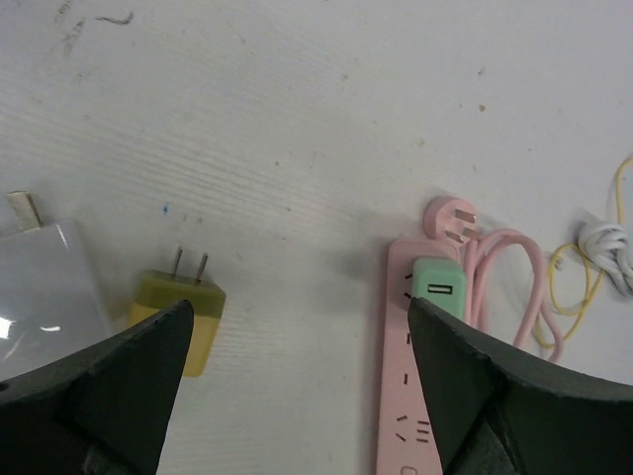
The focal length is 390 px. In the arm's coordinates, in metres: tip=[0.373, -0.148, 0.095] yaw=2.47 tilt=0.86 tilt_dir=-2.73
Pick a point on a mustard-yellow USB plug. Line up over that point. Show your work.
Mustard-yellow USB plug: pixel (159, 289)
Spot straight below the gripper: (237, 270)
Error right in the picture ≈ -0.044 m
Error up in the picture ≈ -0.002 m
Picture right, in the arm's axes = (cos(yaw), sin(yaw)) = (cos(2.47), sin(2.47)) = (-0.783, 0.622)
Picture up, in the arm's axes = (-sin(yaw), cos(yaw)) = (-0.622, -0.783)
Move = error right × picture right + error up × picture up = -0.044 × (-0.783, 0.622) + (-0.002) × (-0.622, -0.783) = (0.036, -0.026) m
Target = tip + move = (0.373, -0.148) + (0.036, -0.026) = (0.409, -0.174) m
Distance to move = √(0.036² + (-0.026)²) = 0.044 m
Lined up before the move (within 0.02 m)? 0.044 ≥ 0.02, so no
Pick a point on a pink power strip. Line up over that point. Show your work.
Pink power strip: pixel (407, 452)
Spot straight below the gripper: (237, 270)
Error right in the picture ≈ 0.109 m
Error up in the picture ≈ -0.133 m
Picture right, in the arm's axes = (cos(yaw), sin(yaw)) = (cos(2.47), sin(2.47)) = (-0.783, 0.622)
Picture up, in the arm's axes = (-sin(yaw), cos(yaw)) = (-0.622, -0.783)
Move = error right × picture right + error up × picture up = 0.109 × (-0.783, 0.622) + (-0.133) × (-0.622, -0.783) = (-0.003, 0.172) m
Target = tip + move = (0.373, -0.148) + (-0.003, 0.172) = (0.370, 0.024) m
Distance to move = √((-0.003)² + 0.172²) = 0.172 m
Lined up before the move (within 0.02 m)? 0.172 ≥ 0.02, so no
